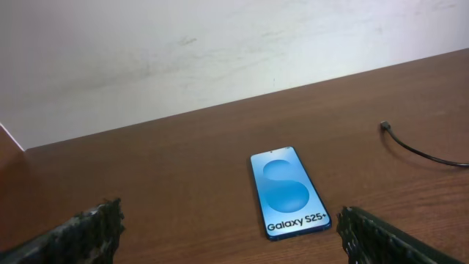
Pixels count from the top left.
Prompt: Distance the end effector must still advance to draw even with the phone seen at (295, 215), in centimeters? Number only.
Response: 13.7

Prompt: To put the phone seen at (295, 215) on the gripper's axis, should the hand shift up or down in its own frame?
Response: down

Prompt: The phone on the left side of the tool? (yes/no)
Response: no

